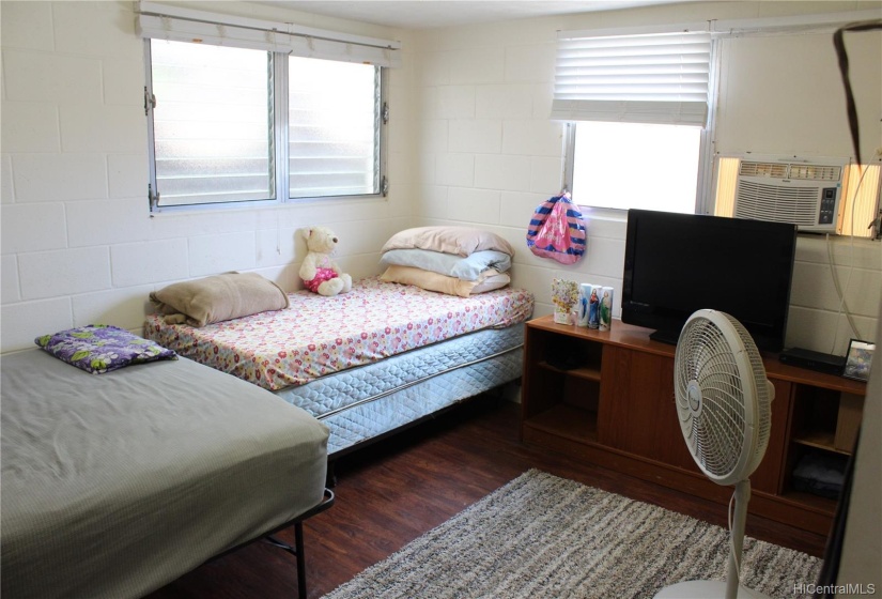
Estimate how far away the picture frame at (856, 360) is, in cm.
294.1
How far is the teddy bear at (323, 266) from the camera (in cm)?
415.6
